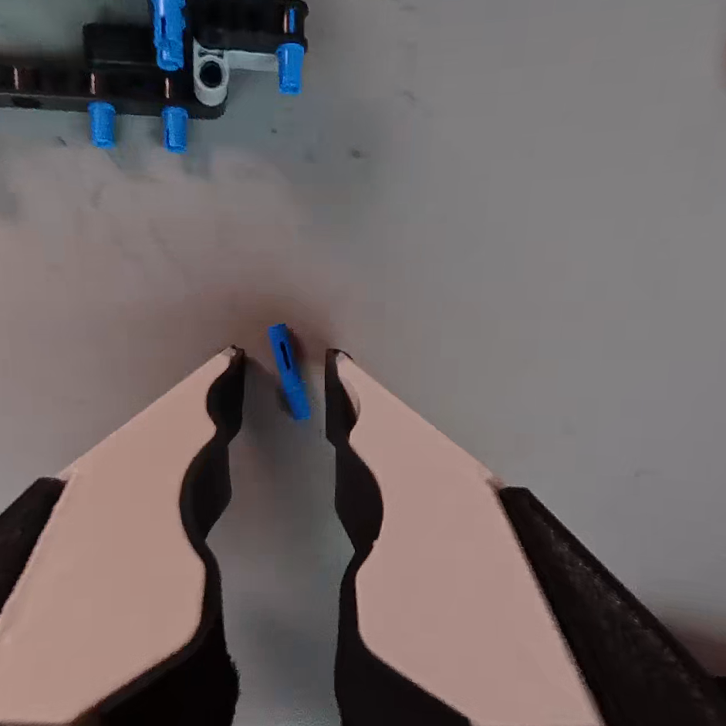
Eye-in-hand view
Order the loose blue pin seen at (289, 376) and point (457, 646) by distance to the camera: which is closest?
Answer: point (457, 646)
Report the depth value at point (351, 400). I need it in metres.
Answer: 0.117
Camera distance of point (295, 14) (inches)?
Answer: 5.2
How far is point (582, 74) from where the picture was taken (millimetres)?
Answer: 172
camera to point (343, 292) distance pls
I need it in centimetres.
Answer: 15.9
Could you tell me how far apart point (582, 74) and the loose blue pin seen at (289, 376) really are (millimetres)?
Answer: 105
